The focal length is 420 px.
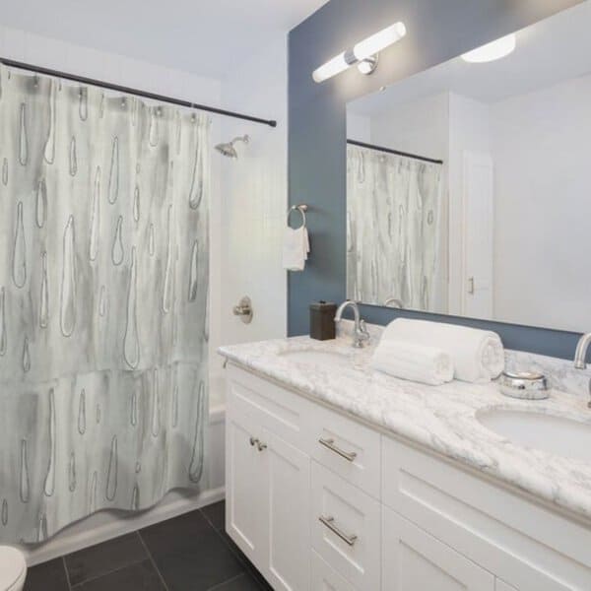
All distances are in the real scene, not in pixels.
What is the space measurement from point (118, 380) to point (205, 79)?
1962mm

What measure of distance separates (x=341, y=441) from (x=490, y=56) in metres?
1.26

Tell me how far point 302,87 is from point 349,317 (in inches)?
44.8

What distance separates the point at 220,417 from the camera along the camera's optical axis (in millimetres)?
2209

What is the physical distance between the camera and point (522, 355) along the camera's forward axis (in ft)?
4.10

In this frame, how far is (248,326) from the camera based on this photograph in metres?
2.53

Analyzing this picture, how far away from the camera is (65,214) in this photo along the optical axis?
1.74m

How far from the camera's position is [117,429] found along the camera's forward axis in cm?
192

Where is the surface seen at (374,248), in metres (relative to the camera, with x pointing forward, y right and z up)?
(1.77, 0.33, 0.20)

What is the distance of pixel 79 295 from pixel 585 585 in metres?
1.82

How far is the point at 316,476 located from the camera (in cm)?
123

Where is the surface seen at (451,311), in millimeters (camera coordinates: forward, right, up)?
(1470, 543, -57)

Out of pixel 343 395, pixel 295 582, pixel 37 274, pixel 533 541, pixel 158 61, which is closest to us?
pixel 533 541

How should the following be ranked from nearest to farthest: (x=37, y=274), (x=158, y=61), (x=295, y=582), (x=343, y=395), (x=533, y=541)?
(x=533, y=541)
(x=343, y=395)
(x=295, y=582)
(x=37, y=274)
(x=158, y=61)

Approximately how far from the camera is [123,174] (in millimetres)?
1848

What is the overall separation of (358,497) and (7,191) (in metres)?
1.66

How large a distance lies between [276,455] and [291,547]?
0.28m

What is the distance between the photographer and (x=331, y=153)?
1.92 metres

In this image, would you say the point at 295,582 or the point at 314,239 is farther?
the point at 314,239

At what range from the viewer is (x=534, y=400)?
106 centimetres

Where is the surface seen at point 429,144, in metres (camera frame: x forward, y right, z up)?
(1.56, 0.50, 0.56)

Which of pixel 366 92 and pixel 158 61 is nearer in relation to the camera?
pixel 366 92

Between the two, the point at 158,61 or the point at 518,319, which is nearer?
the point at 518,319
